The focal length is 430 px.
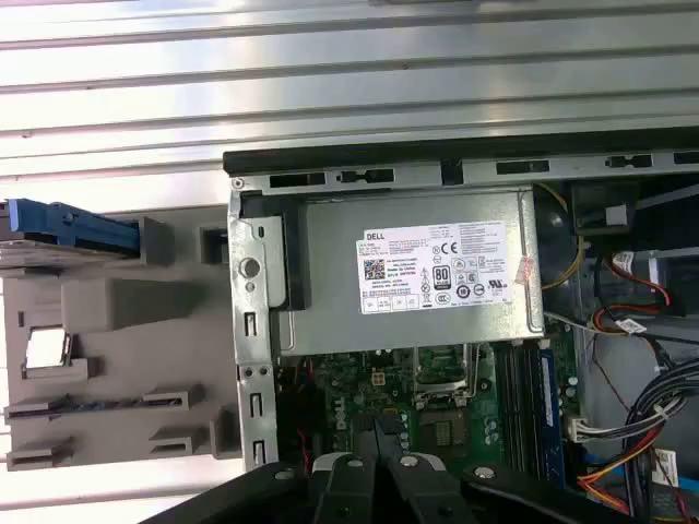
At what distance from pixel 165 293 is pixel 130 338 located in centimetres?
8.4

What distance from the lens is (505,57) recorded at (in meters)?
0.388

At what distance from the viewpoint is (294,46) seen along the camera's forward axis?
0.385m

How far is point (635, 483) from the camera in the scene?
31.0cm

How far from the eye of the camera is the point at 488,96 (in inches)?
15.20

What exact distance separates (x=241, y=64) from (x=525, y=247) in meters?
0.300

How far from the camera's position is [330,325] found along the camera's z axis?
0.218 meters

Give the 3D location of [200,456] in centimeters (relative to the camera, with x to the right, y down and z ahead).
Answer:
(-12.6, 16.2, 36.9)

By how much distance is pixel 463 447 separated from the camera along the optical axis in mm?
356

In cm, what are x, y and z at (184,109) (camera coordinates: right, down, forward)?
(-14.5, -14.1, 38.1)

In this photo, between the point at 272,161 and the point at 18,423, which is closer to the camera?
the point at 272,161

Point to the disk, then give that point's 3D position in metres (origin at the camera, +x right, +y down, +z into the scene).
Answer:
[66,225], at (-0.160, -0.024, 0.244)

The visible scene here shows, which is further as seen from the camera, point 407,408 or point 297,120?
point 297,120

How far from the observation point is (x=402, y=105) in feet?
1.262

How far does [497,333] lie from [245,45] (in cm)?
33.0

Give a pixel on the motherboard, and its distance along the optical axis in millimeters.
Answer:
(437, 404), 356 millimeters

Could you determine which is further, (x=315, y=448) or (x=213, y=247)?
(x=213, y=247)

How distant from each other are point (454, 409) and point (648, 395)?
0.141 meters

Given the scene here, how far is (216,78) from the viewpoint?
0.382 metres

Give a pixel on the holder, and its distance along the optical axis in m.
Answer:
(68, 371), 0.354 m
